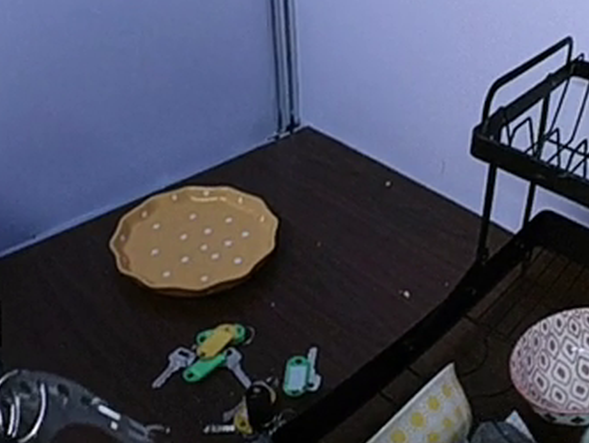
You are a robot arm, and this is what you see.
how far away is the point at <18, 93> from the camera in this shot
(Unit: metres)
Approx. 0.685 metres.
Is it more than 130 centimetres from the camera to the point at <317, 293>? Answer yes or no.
No.
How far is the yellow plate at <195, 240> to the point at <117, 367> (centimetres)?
Approx. 19.5 centimetres.
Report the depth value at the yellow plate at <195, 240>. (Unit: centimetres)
Approx. 70.1 centimetres.
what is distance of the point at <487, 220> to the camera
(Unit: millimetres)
Approx. 500 millimetres.
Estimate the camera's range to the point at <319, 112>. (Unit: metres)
Approx. 0.934 metres.
